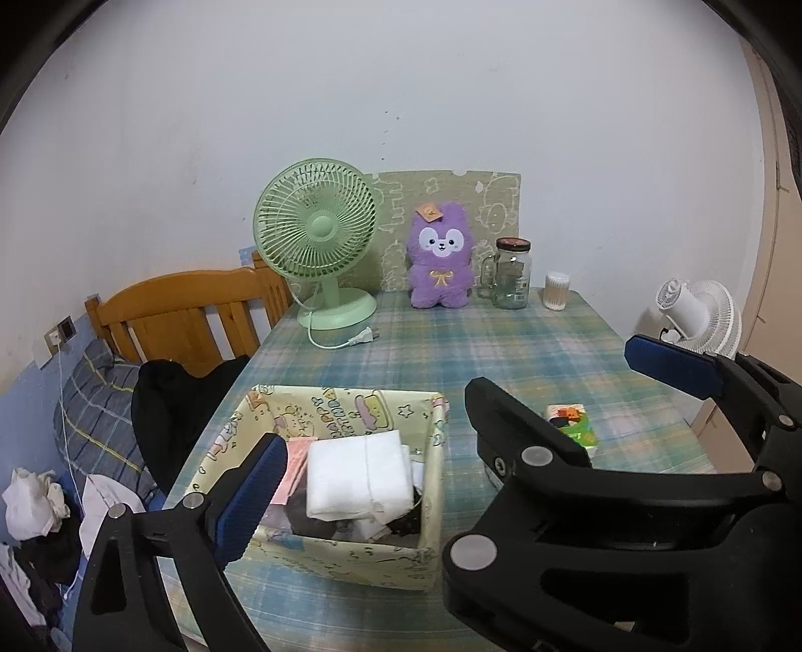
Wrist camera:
Q: Grasp planning: width of the purple plush toy?
A. 0.435 m
B. 0.236 m
C. 0.128 m
D. 0.069 m
A: C. 0.128 m
Q: Work out whether the green fan or the purple plush toy is the more distant one.
A. the green fan
B. the purple plush toy
A: B. the purple plush toy
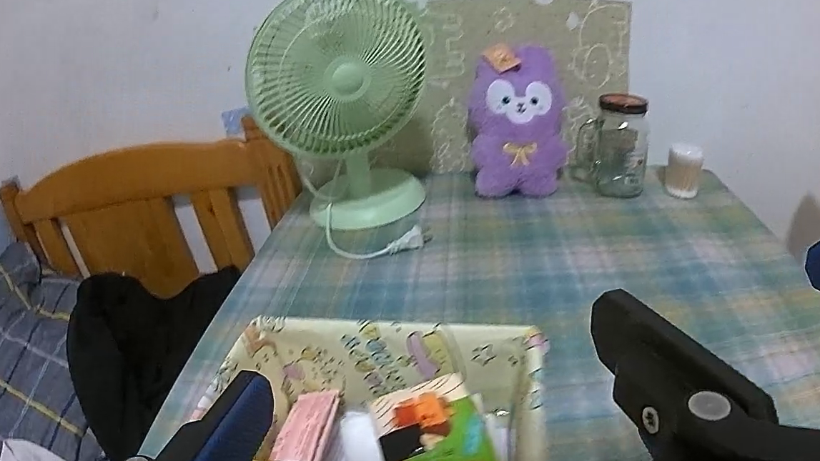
Q: Work out whether the purple plush toy or the green desk fan is the more distant one.
A. the purple plush toy
B. the green desk fan
A: A. the purple plush toy
